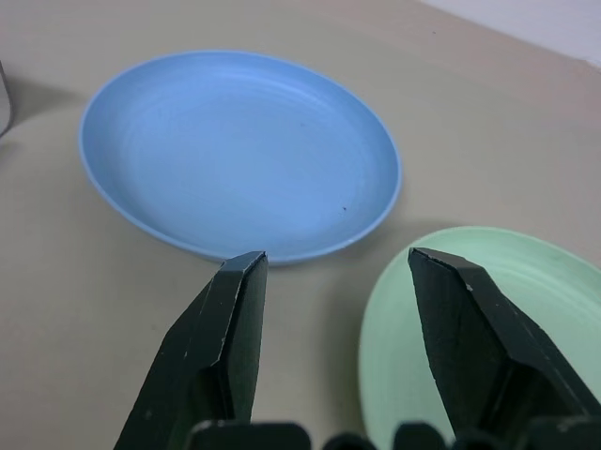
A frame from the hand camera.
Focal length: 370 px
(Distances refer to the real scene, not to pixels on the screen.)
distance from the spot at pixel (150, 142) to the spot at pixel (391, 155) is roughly 16 cm
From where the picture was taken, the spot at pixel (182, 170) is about 23 cm away.
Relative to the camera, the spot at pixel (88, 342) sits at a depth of 16 cm.
